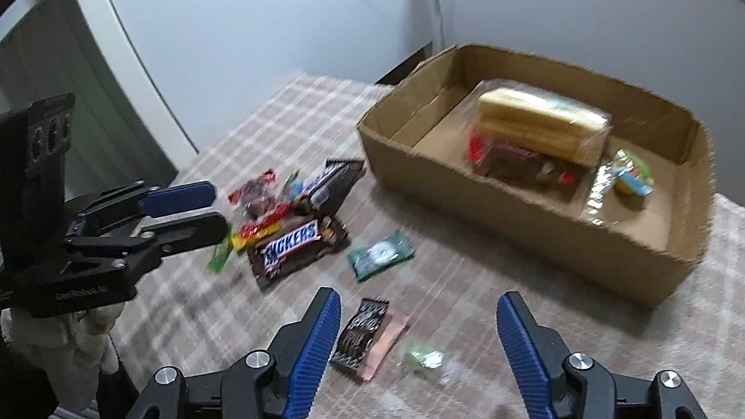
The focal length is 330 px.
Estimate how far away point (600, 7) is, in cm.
46.0
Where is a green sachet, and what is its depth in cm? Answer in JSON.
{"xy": [382, 254], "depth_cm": 23.6}
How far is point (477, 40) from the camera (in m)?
0.69
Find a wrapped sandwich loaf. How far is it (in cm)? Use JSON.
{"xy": [541, 126], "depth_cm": 21.9}
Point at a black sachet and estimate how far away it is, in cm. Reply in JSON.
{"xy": [359, 334], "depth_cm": 18.9}
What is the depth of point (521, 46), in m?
0.63
